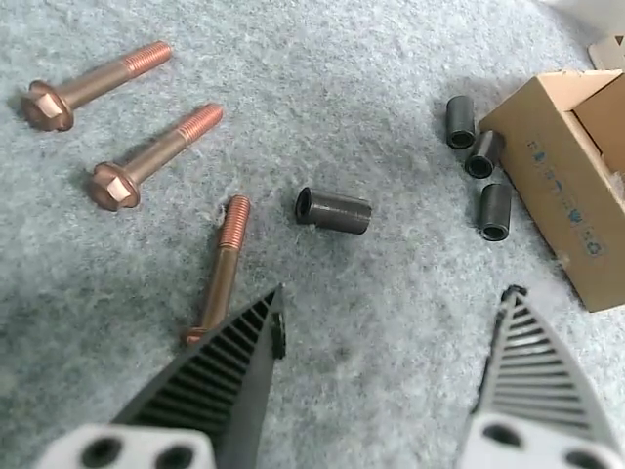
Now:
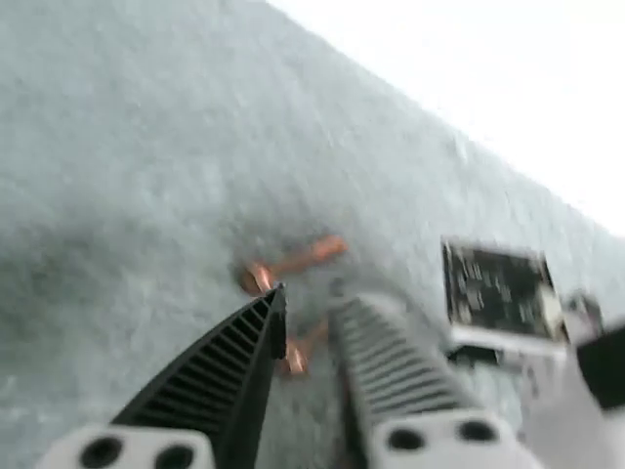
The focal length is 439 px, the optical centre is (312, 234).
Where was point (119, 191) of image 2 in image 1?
out of view
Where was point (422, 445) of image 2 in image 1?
on the gripper
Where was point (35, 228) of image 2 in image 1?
out of view
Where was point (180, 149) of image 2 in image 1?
out of view
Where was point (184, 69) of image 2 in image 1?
out of view
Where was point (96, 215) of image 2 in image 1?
out of view
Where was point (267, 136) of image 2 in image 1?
out of view
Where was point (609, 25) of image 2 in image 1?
out of view
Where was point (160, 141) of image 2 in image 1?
out of view
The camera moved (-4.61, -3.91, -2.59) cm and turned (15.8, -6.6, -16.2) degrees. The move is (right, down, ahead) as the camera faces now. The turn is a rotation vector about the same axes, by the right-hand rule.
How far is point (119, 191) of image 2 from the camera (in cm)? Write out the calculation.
Match in image 1: out of view, so can't triangulate
Estimated depth ≈ 20.9 cm
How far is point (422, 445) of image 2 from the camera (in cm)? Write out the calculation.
Match in image 1: it moves with the camera, so can't triangulate
Estimated depth ≈ 7.2 cm
